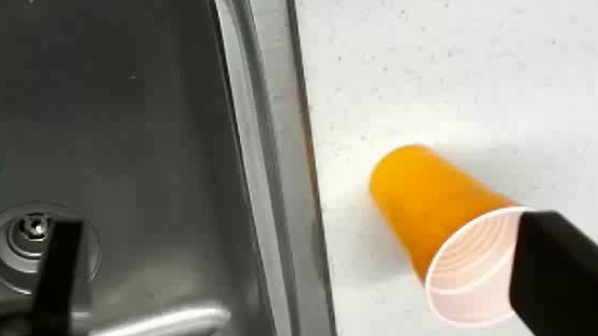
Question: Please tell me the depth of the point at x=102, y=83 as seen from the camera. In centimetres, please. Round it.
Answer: approx. 63 cm

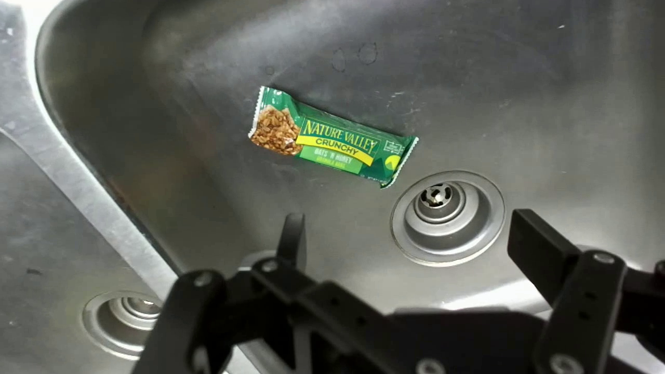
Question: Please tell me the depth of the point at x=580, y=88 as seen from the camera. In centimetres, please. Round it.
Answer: approx. 31 cm

